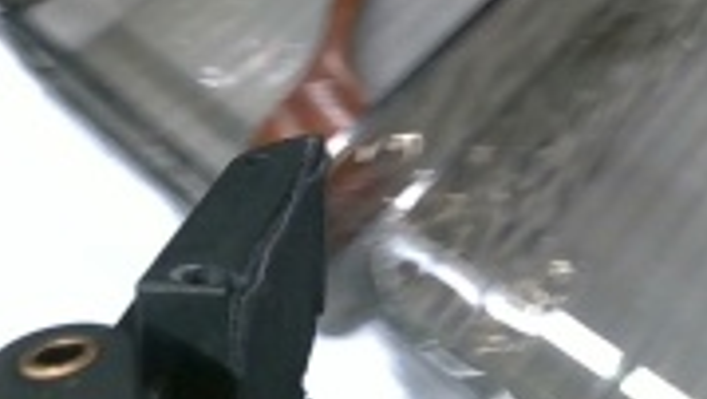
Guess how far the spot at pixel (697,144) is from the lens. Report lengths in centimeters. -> The camera's distance to the spot at pixel (697,144) comes out to 24.8cm.
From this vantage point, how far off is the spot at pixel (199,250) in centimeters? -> The distance from the camera to the spot at pixel (199,250) is 7.8cm.
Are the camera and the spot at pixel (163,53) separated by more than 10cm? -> Yep.
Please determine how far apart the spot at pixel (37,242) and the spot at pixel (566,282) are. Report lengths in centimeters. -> Straight-line distance, the spot at pixel (37,242) to the spot at pixel (566,282): 15.8cm.
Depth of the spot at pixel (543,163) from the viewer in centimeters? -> The spot at pixel (543,163) appears at a camera distance of 22.3cm.
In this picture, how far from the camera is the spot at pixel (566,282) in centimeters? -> Relative to the camera, the spot at pixel (566,282) sits at a depth of 23.5cm.
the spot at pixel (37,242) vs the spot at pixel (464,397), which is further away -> When the spot at pixel (37,242) and the spot at pixel (464,397) are compared by camera distance, the farther is the spot at pixel (37,242).
